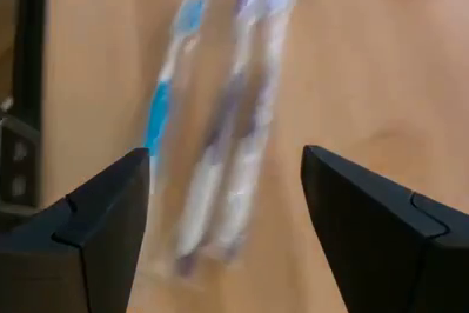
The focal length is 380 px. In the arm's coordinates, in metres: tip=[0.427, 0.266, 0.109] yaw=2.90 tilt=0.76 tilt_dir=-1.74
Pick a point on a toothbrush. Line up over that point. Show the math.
Toothbrush: pixel (208, 168)
Spot straight below the gripper: (230, 212)
Gap right in the picture ≈ -0.011 m
Gap up in the picture ≈ 0.023 m
Picture right, in the arm's axes = (cos(yaw), sin(yaw)) = (cos(2.90), sin(2.90)) = (-0.971, 0.239)
Picture up, in the arm's axes = (-sin(yaw), cos(yaw)) = (-0.239, -0.971)
Move = gap right · picture right + gap up · picture up = -0.011 · (-0.971, 0.239) + 0.023 · (-0.239, -0.971) = (0.005, -0.025) m
Target = tip + move = (0.427, 0.266) + (0.005, -0.025) = (0.432, 0.241) m
Length of the move = √(0.005² + (-0.025)²) = 0.025 m
Lined up before moving (within 0.02 m)? 0.025 ≥ 0.02, so no
